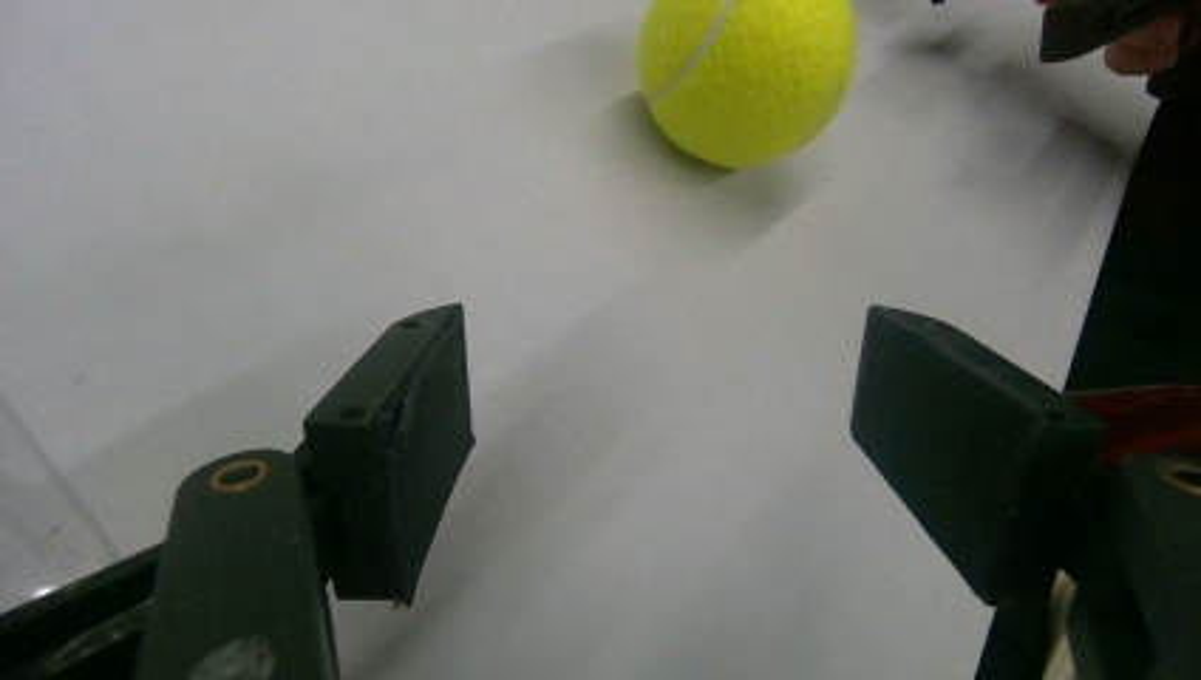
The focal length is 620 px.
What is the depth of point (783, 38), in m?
0.16
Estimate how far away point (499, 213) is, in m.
0.17
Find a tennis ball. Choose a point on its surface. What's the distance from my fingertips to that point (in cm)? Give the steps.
Where the fingertips would meet: pixel (655, 351), depth ≈ 11.2 cm
Tennis ball: pixel (743, 60), depth ≈ 16.6 cm
Ahead = object depth - fingertip depth = 16.6 - 11.2 = 5.4 cm
Right of the fingertips ≈ 2.9 cm
Down from the fingertips ≈ -7.8 cm
Total distance = √(ahead² + right² + down²) = √(5.4² + 2.9² + (-7.8)²) = 9.9 cm
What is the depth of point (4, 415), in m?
0.11
